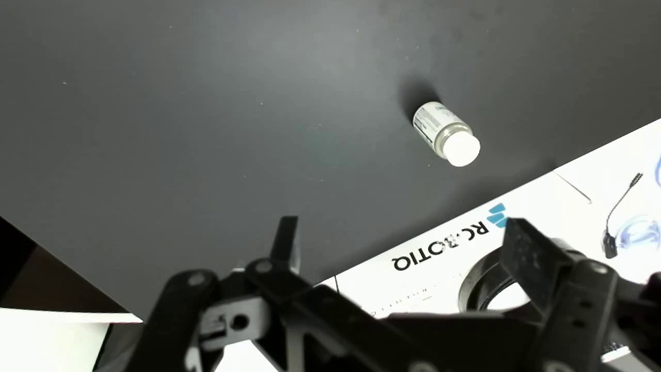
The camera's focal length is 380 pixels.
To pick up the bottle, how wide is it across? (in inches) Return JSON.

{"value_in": 1.9}

